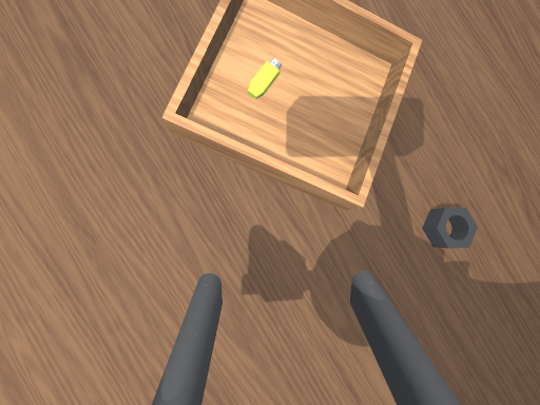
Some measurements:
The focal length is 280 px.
end effector to the nut axial = 0.11 metres
Own-frame vertical fingertip shift toward the plug = up
tool tip to the plug along axis = 0.13 metres
the tray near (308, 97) distance along gripper axis = 0.14 metres
forward gripper travel left to point (277, 87) = 0.14 metres
finger alignment to the tray = right 0.03 metres, up 0.09 metres
